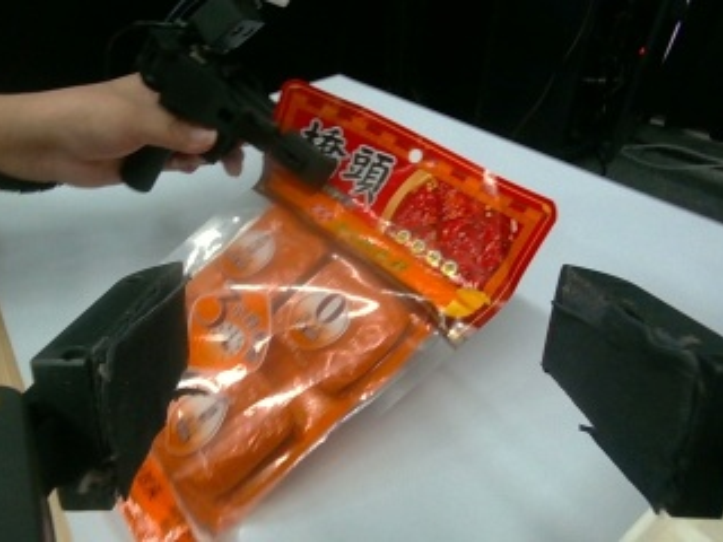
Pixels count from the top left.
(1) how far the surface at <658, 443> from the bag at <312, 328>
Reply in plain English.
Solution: Measured in 3D, the distance from the surface at <658, 443> to the bag at <312, 328> is 0.195 m.
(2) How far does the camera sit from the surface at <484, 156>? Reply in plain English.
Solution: The photo places the surface at <484, 156> at a depth of 0.521 m.
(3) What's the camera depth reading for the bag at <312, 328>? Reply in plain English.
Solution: From the lens, the bag at <312, 328> is about 0.257 m away.
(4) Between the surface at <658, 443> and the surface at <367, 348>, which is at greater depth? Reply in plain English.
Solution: Ranking the surface at <658, 443> and the surface at <367, 348> by depth, the farther comes out as the surface at <367, 348>.
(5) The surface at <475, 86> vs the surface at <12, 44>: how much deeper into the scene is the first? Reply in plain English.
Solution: The depth gap between the surface at <12, 44> and the farther surface at <475, 86> is 0.590 m.
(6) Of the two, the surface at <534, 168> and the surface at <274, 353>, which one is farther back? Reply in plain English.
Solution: Between the surface at <534, 168> and the surface at <274, 353>, the object deeper in the scene is the surface at <534, 168>.
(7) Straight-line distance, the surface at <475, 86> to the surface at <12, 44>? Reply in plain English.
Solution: The real-world distance between the surface at <475, 86> and the surface at <12, 44> is approximately 1.233 m.
